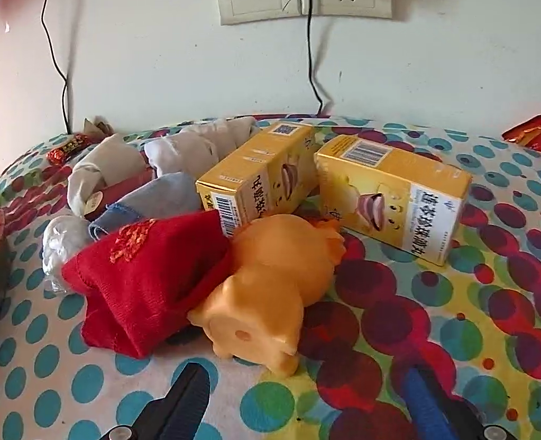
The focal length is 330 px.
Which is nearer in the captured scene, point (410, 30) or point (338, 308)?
point (338, 308)

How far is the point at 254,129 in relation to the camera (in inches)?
10.79

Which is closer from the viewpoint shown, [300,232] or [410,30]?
[300,232]

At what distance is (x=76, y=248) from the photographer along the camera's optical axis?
181 mm

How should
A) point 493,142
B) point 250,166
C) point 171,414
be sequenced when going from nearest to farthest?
1. point 171,414
2. point 250,166
3. point 493,142

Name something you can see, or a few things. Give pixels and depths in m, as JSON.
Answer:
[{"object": "orange toy", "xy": [271, 289], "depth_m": 0.122}, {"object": "yellow boxes", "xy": [392, 199], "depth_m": 0.164}, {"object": "red sock", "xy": [144, 279], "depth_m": 0.123}]

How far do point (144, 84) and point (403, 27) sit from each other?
295 mm

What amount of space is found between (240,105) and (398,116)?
0.563ft

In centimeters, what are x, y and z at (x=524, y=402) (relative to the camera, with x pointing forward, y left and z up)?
(9.7, -11.6, -7.8)

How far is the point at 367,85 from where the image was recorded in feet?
0.990

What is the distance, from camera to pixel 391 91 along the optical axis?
297mm

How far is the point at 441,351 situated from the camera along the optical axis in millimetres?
128

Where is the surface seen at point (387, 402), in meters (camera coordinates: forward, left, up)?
(0.115, -0.049, -0.076)

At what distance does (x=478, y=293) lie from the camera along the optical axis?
0.485 feet

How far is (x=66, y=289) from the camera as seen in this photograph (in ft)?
0.635

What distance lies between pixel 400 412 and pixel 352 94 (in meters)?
0.294

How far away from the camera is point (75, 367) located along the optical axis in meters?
0.150
